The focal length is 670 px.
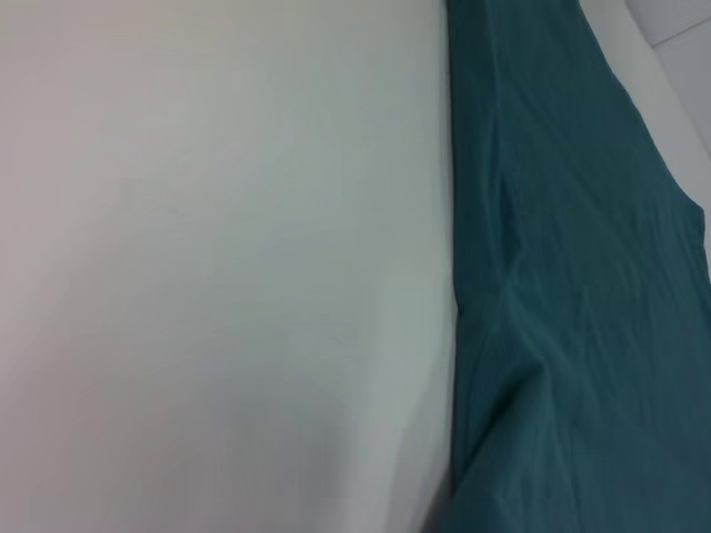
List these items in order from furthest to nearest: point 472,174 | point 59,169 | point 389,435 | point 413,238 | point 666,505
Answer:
1. point 666,505
2. point 472,174
3. point 413,238
4. point 389,435
5. point 59,169

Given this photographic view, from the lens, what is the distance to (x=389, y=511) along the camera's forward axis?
216 millimetres

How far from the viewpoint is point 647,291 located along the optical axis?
0.54 metres

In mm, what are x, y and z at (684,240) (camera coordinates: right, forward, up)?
(356, 723, 33)

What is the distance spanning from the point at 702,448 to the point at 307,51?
437 millimetres

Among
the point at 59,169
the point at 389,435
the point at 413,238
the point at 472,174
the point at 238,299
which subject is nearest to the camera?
the point at 59,169

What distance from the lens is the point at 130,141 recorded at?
0.18m

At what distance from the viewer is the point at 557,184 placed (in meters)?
0.45

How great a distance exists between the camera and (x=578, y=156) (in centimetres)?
51.3

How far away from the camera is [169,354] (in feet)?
0.56

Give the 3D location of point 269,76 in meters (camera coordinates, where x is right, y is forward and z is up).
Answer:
(-0.028, 0.241, 0.069)

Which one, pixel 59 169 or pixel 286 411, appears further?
pixel 286 411

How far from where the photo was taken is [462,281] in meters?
0.30

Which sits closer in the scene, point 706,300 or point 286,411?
point 286,411

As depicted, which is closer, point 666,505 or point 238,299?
point 238,299

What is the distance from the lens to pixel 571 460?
32.3cm

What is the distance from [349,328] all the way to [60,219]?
103 millimetres

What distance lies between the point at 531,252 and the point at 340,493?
0.690 ft

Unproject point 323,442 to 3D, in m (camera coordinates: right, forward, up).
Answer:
(-0.007, 0.202, -0.051)

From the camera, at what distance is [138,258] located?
0.17 metres

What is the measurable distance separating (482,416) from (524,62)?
30.3 cm

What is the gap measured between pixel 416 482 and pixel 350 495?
0.117 ft

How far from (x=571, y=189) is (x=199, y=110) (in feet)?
1.09
